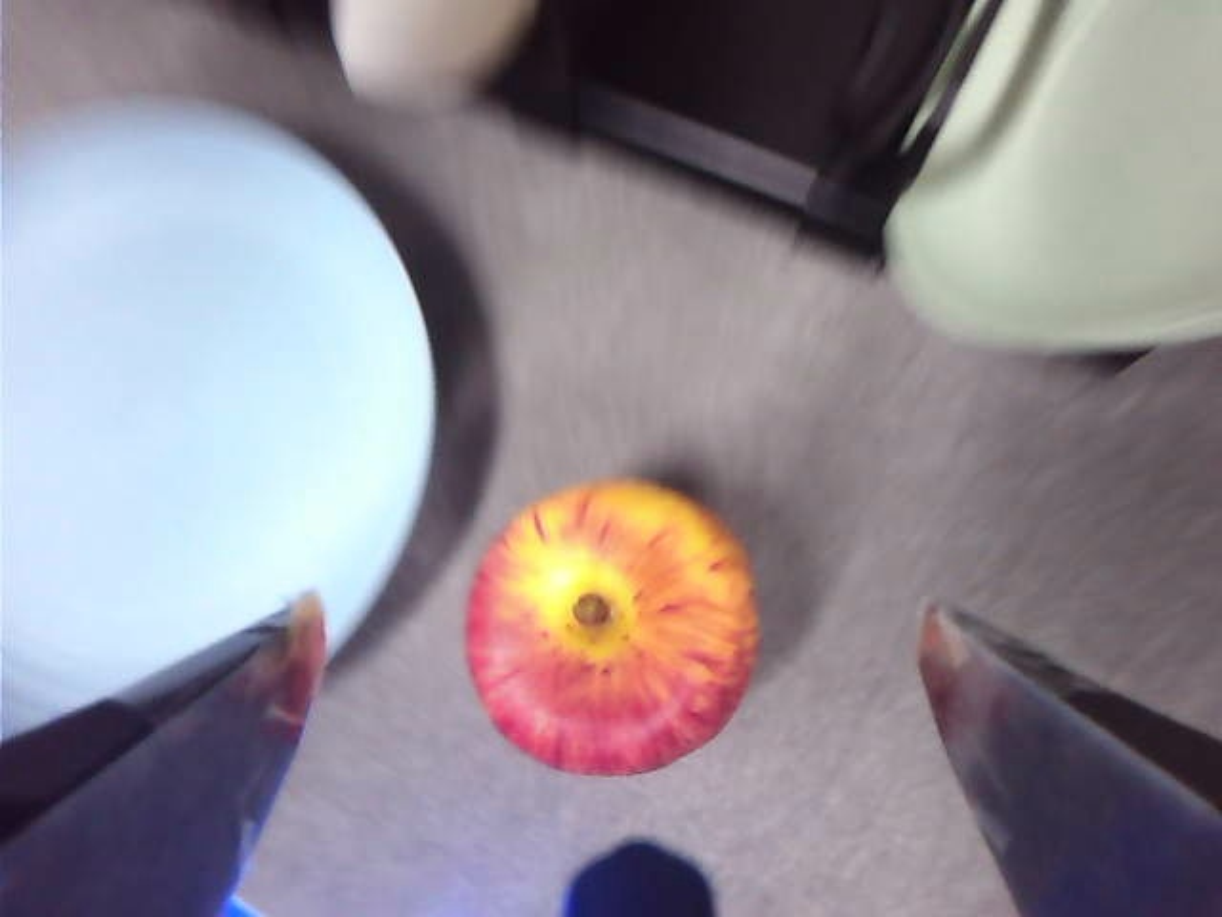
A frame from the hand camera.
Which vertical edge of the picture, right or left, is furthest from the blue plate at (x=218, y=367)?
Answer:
right
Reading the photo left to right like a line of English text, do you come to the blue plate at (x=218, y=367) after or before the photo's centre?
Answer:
before
